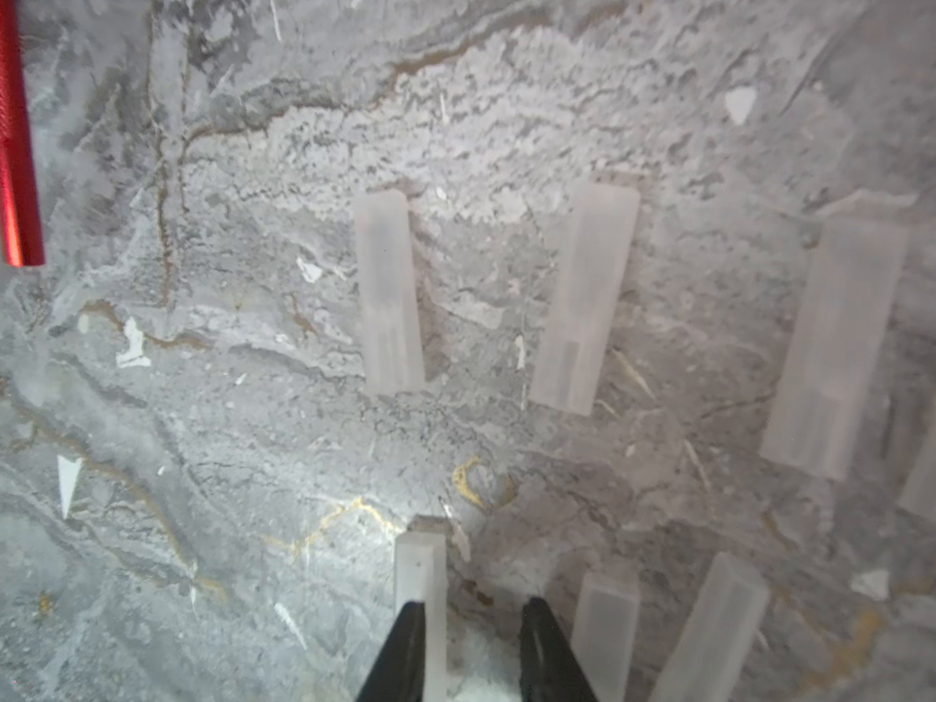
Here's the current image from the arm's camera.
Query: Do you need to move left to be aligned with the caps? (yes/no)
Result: no
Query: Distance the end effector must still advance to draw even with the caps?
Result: 25 mm
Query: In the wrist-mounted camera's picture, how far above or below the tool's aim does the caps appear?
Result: up: 60 mm
